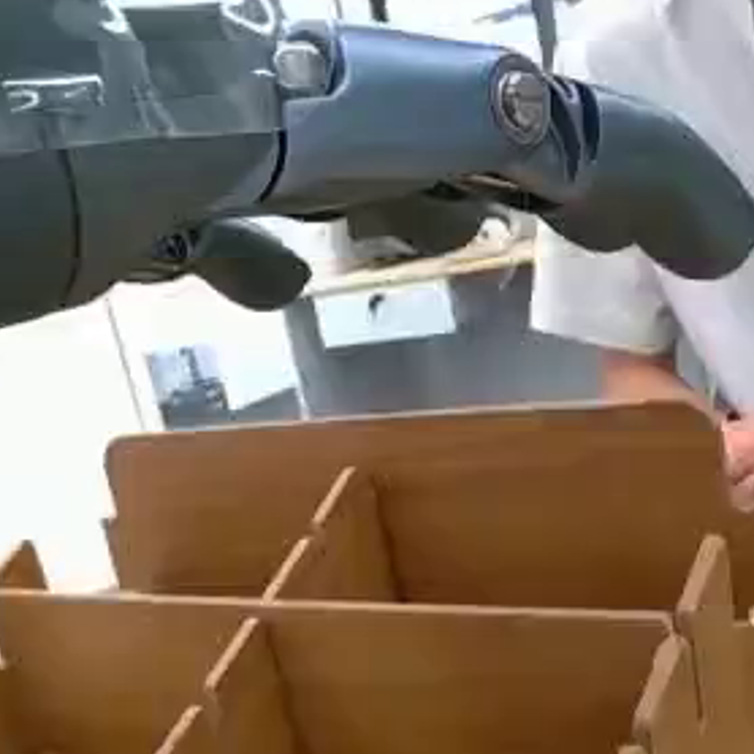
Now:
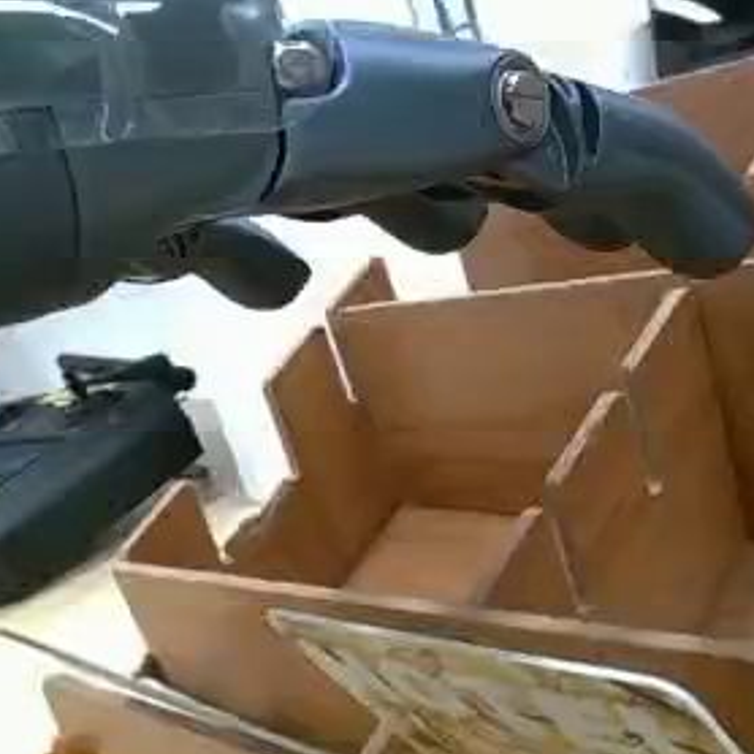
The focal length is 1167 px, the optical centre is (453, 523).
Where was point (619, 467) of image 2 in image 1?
out of view
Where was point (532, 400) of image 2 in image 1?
[150, 682]
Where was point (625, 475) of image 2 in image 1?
out of view
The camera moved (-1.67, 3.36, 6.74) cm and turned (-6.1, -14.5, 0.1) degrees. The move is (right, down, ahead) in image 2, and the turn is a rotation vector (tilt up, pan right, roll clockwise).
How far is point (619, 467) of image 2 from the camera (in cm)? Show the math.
Match in image 1: out of view, so can't triangulate
Depth by eye ≈ 19.2 cm
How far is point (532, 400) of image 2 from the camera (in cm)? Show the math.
Match in image 1: (150, 682)
Lens distortion: small
Without the rotation = (150, 682) rotated by (6.1, 14.5, -0.1) degrees = (454, 553)
Shift in y = 553 − 400 = 153 px
Pixels from centre = 553 − 523 = 30 px
Depth = (focal length × move down − pixels from centre × move ahead) ÷ shift = (1167 × 3.36 − 30 × 6.74) ÷ 153 = (3921.12 − 202.2) ÷ 153 = 3718.92 ÷ 153 = 24.3 cm
